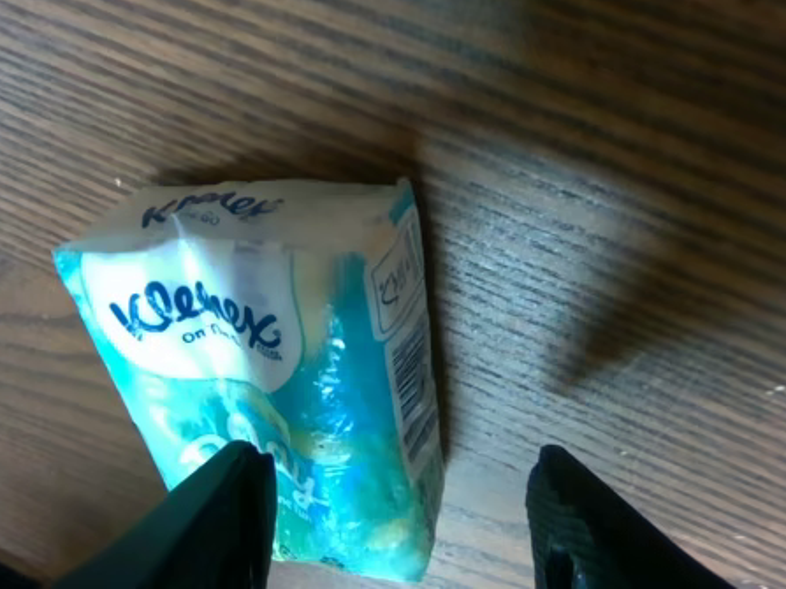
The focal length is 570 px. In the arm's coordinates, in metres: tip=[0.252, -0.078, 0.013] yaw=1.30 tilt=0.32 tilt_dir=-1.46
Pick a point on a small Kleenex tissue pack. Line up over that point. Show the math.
Small Kleenex tissue pack: at (245, 282)
Where the gripper would land: (384, 475)
Error right in the picture ≈ -0.018 m
Error up in the picture ≈ 0.038 m
Picture right, in the arm's axes = (cos(yaw), sin(yaw)) = (cos(1.30), sin(1.30)) = (0.267, 0.964)
Picture up, in the arm's axes = (-sin(yaw), cos(yaw)) = (-0.964, 0.267)
Move = error right · picture right + error up · picture up = -0.018 · (0.267, 0.964) + 0.038 · (-0.964, 0.267) = (-0.041, -0.007) m
Target = tip + move = (0.252, -0.078) + (-0.041, -0.007) = (0.211, -0.085) m
Length of the move = √((-0.041)² + (-0.007)²) = 0.042 m
Lined up before moving (within 0.02 m)? 0.042 ≥ 0.02, so no
